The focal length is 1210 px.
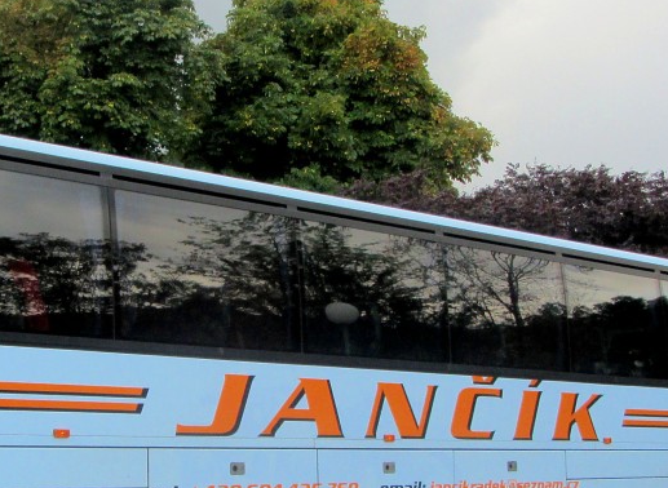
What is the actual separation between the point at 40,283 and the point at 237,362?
168 cm

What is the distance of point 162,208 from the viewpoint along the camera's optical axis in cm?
816

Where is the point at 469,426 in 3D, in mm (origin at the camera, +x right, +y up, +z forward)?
(1118, -1523, 10207)

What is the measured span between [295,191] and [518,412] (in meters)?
2.91

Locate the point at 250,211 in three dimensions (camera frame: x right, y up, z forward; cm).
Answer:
(-62, 24, 886)

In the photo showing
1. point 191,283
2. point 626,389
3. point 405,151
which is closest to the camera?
point 191,283

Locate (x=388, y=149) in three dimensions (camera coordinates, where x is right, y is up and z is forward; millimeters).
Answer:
(1369, 2453, 31843)

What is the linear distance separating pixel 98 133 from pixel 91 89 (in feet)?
2.91

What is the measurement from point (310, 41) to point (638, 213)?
475 inches

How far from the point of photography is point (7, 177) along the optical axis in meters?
7.31

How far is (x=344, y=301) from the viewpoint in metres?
9.33

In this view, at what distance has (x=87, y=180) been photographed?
25.4 ft

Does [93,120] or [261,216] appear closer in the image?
[261,216]

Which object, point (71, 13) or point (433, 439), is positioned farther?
point (71, 13)

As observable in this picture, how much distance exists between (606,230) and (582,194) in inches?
37.5

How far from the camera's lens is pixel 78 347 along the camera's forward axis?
7.38 metres

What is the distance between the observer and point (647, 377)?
40.1 feet

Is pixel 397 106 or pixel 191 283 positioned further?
pixel 397 106

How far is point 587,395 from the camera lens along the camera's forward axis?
11.4m

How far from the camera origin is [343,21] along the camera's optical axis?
33399 millimetres

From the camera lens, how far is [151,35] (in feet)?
80.0

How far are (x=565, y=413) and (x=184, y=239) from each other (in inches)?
177

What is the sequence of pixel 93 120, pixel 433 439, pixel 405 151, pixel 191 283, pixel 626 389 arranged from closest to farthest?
pixel 191 283
pixel 433 439
pixel 626 389
pixel 93 120
pixel 405 151
